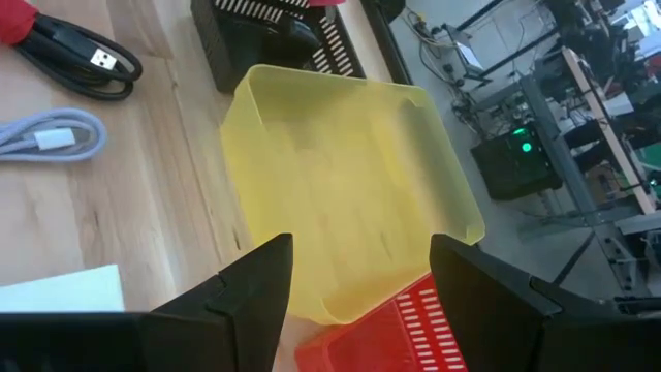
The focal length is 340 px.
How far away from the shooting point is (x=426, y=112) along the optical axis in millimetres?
404

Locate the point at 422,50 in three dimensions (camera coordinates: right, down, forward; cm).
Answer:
(79.6, -119.6, 290.1)

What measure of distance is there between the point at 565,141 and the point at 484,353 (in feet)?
10.207

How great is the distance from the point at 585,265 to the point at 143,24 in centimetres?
443.7

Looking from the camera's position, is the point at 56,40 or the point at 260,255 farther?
the point at 56,40

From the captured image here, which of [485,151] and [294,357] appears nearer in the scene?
[294,357]

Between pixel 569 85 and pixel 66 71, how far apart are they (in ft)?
10.448

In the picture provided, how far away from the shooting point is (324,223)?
12.35 inches

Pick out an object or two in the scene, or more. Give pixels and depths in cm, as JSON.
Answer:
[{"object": "yellow bin", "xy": [351, 186], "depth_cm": 35.6}]

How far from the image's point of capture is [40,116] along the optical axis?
0.574 feet

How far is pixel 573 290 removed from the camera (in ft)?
9.985

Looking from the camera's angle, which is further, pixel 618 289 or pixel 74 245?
pixel 618 289

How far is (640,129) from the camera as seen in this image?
2.311 meters

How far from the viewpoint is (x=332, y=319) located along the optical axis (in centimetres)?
20.2

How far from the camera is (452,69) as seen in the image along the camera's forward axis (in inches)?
122.47

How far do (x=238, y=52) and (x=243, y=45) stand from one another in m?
0.011

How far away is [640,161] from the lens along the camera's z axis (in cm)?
239.0

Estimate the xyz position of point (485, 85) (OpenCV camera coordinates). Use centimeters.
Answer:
(145.0, -96.1, 312.7)
